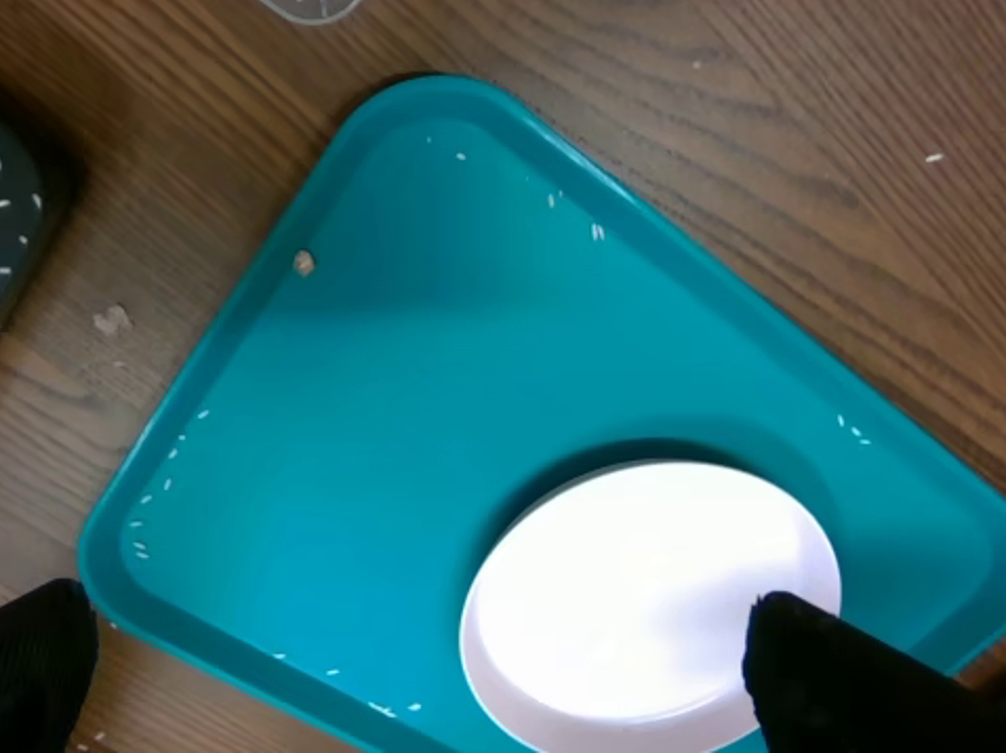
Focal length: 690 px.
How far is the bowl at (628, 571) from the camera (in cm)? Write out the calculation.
Physical size: about 19.3 cm
Opposite edges: (466, 606), (838, 606)
Size in the image = 838 - 466 = 372 px
Distance from the camera = focal length * physical size / size in the image = 690 * 19.3 / 372 = 35.8 cm
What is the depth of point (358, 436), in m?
0.315
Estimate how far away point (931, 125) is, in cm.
27.4
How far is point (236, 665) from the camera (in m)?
0.350
